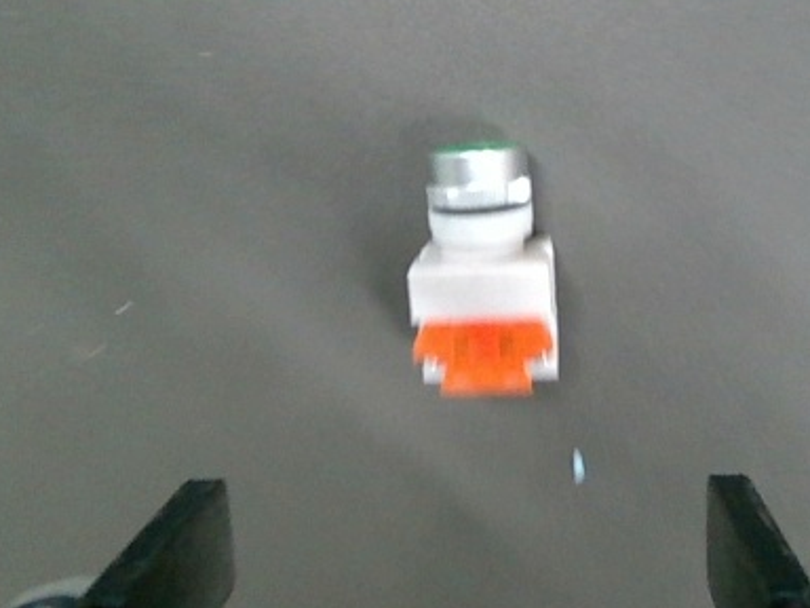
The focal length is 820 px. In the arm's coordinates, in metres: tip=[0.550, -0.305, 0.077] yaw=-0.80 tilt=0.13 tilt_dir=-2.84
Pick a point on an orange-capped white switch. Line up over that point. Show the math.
Orange-capped white switch: pixel (481, 281)
Where the gripper would land: (505, 373)
Error right in the image ≈ -0.003 m
Error up in the image ≈ 0.036 m
Image right, in the arm's axes = (cos(yaw), sin(yaw)) = (cos(-0.80), sin(-0.80)) = (0.697, -0.717)
Image up, in the arm's axes = (-sin(yaw), cos(yaw)) = (0.717, 0.697)
Move = error right · image right + error up · image up = -0.003 · (0.697, -0.717) + 0.036 · (0.717, 0.697) = (0.024, 0.027) m
Target = tip + move = (0.550, -0.305) + (0.024, 0.027) = (0.574, -0.278) m
Length of the move = √(0.024² + 0.027²) = 0.036 m
Already lined up (within 0.02 m)? 0.036 ≥ 0.02, so no
